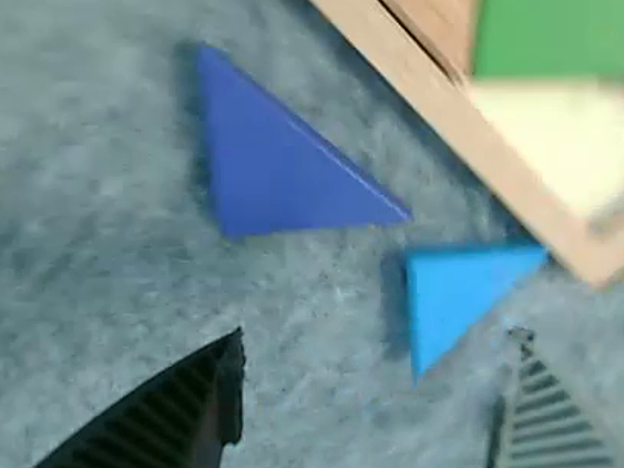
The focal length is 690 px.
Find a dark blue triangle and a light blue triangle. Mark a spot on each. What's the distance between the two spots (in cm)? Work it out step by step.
Dark blue triangle: at (281, 178), depth ≈ 16.8 cm
Light blue triangle: at (456, 283), depth ≈ 17.7 cm
Difference in the image plane ≈ 5.2 cm
Depth difference = 17.7 - 16.8 = 0.9 cm
Total distance = √(difference in the image plane² + depth difference²) = √(5.2² + 0.9²) = 5.3 cm
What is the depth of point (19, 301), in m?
0.197
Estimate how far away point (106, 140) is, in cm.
17.6
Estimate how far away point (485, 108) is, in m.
0.160
